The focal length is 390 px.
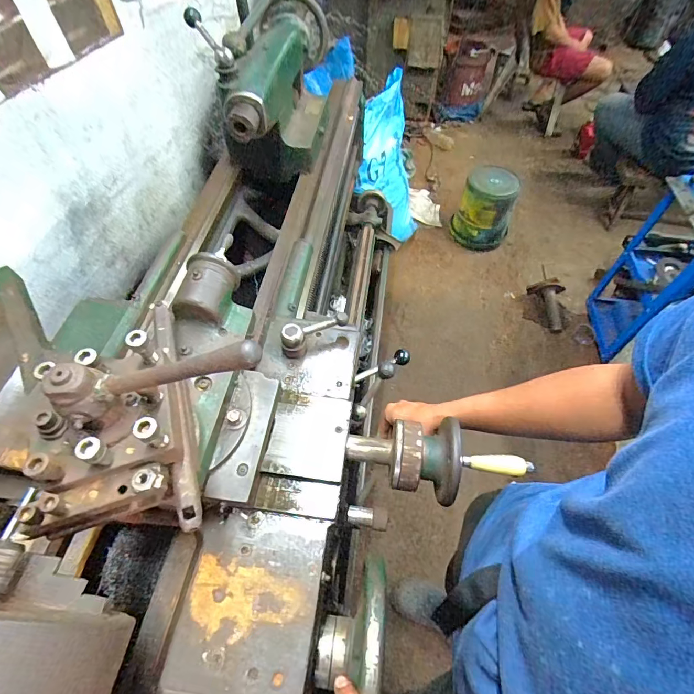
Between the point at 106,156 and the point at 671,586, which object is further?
the point at 106,156

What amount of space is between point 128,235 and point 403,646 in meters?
1.828

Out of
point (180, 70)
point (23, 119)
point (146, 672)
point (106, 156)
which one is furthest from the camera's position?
point (180, 70)

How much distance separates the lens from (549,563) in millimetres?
315

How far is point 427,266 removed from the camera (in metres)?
1.972

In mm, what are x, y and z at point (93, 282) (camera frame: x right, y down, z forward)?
(-1036, -263, 1585)

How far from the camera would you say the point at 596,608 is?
0.253 metres

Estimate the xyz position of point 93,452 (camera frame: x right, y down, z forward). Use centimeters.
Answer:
(-20.5, 8.5, 31.3)

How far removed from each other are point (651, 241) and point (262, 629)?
182.7cm

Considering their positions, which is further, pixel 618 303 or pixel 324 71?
pixel 618 303

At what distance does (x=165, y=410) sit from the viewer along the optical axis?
363 mm

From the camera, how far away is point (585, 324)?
1702 millimetres

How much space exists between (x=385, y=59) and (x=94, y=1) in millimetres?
1474

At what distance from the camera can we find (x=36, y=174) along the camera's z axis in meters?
1.248

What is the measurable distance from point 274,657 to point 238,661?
36mm

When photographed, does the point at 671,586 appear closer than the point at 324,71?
Yes

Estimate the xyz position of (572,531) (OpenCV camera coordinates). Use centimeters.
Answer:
(18.6, 15.3, 32.1)

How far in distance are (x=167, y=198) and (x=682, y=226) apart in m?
2.558

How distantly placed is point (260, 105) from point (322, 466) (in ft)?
2.104

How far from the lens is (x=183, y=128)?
1754mm

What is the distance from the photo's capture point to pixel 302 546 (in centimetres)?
45.2

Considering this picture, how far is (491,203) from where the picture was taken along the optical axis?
183.9cm

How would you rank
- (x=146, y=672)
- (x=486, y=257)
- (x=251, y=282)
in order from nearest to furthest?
(x=146, y=672) → (x=251, y=282) → (x=486, y=257)
